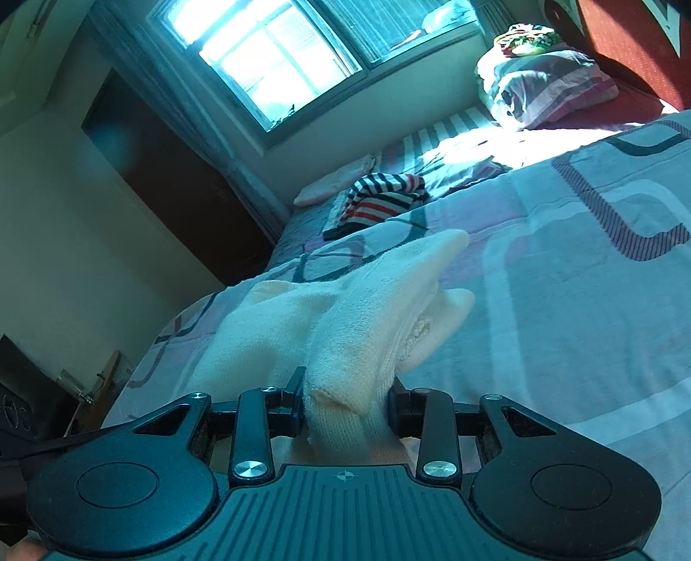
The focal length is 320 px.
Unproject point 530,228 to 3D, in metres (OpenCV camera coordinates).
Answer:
(0.205, -0.078, 0.310)

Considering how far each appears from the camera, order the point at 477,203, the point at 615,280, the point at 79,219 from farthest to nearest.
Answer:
the point at 79,219, the point at 477,203, the point at 615,280

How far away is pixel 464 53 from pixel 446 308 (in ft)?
6.364

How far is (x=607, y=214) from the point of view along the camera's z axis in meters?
0.247

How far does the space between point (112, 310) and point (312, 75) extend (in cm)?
225.5

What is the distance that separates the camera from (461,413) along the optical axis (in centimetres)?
8.4

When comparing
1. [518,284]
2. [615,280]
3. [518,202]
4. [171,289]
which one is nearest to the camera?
[615,280]

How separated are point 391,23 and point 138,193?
2.439 meters

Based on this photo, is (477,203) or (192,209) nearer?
(477,203)

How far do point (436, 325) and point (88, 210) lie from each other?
2.935 meters

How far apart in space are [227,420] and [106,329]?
259.3 cm

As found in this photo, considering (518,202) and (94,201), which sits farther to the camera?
(94,201)

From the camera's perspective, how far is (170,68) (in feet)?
4.891

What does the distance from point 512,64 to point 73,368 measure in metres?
3.055

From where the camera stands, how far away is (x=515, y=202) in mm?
354

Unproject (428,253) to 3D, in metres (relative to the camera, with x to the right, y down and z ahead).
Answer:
(0.035, -0.019, 0.132)

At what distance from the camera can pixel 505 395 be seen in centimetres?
21.2

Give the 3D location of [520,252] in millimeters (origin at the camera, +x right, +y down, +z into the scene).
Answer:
(182, -47, 297)

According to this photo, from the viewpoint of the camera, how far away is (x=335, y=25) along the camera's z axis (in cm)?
139.9

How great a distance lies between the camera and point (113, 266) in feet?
6.950

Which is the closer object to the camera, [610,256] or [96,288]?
[610,256]

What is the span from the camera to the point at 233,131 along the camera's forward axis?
6.220 feet

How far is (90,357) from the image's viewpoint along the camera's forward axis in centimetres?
177.2
